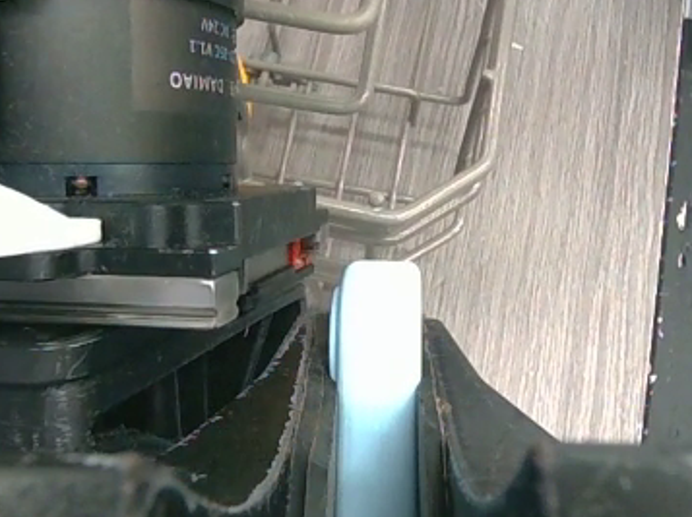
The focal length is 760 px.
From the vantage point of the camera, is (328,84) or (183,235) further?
(328,84)

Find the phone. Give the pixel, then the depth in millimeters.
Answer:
(375, 467), 101 millimeters

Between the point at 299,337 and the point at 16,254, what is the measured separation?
0.048 m

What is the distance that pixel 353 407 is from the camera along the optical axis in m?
0.104

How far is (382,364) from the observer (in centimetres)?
10.6

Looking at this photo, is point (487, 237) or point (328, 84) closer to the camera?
point (487, 237)

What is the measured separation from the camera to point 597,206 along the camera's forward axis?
404 millimetres

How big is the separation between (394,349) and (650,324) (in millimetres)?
313

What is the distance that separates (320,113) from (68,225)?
0.339 m

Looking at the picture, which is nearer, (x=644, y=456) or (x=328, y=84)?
(x=644, y=456)

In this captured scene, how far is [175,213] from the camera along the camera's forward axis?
0.332ft

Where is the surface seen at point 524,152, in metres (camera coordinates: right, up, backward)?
(0.099, 0.059, -0.417)

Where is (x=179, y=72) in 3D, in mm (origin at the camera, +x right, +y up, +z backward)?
(-27, 30, -125)

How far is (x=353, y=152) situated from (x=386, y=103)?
0.036m

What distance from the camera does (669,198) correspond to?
1.327 ft

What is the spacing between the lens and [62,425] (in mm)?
98

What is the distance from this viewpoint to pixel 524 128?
1.382ft

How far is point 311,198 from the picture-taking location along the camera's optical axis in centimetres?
16.2
